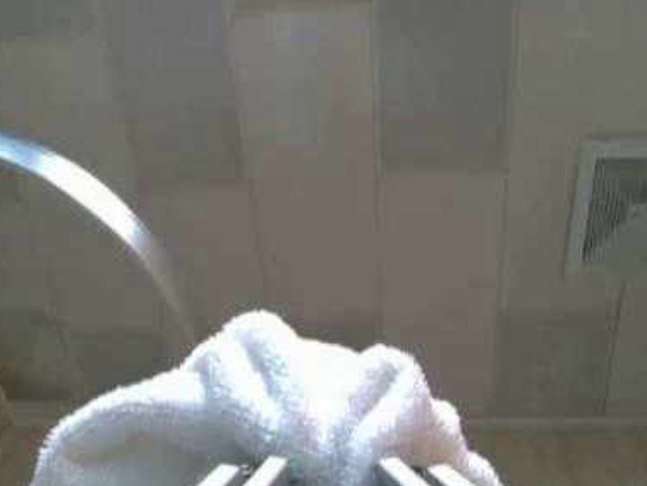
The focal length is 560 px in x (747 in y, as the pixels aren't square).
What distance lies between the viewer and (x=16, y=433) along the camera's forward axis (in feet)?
5.720

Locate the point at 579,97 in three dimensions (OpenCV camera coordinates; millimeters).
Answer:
(575, -246, 1298)

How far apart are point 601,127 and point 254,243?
861 mm

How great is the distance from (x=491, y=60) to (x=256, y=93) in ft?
1.773

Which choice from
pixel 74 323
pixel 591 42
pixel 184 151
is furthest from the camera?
pixel 74 323

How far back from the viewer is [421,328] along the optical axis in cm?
155.6

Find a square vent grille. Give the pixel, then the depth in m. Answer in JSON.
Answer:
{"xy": [637, 203], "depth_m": 1.380}

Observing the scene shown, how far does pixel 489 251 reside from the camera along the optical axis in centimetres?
145.6

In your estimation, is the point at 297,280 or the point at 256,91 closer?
the point at 256,91

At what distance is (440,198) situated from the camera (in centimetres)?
141.1

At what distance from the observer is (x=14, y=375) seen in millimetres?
1337

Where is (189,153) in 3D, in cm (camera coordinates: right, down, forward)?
(-34.1, -17.0, 140.6)

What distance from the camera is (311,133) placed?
1.367 meters

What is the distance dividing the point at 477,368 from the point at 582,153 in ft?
1.703

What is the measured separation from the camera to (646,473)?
5.000ft

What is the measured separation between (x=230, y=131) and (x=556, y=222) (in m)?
0.825

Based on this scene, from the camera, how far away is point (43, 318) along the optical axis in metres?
1.253

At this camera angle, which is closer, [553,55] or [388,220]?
[553,55]
